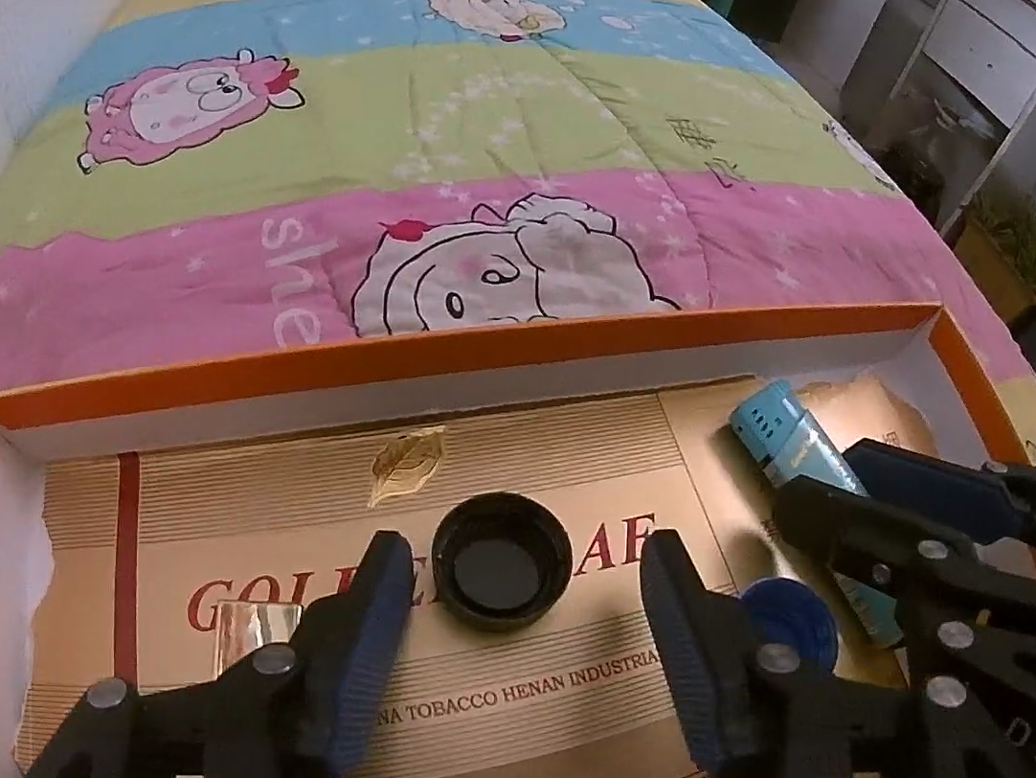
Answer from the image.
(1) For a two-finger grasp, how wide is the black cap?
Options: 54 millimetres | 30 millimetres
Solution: 30 millimetres
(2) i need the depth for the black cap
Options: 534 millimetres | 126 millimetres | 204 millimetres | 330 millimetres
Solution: 126 millimetres
